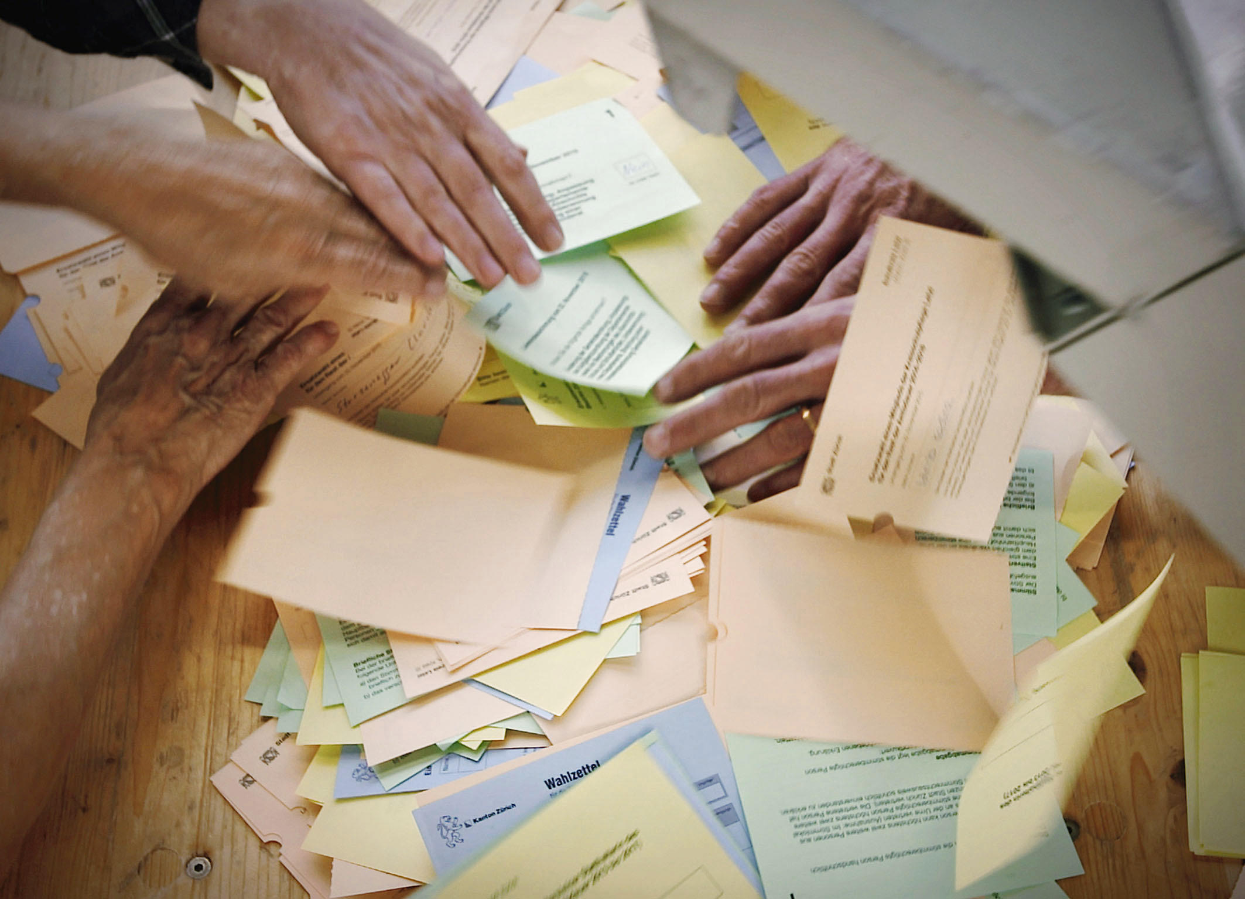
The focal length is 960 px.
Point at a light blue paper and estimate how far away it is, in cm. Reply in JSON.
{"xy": [568, 768], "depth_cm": 55.5}
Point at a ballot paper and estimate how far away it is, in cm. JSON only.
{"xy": [397, 532], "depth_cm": 60.6}
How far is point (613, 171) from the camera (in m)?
0.731
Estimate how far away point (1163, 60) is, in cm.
28.9
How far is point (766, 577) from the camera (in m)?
0.596
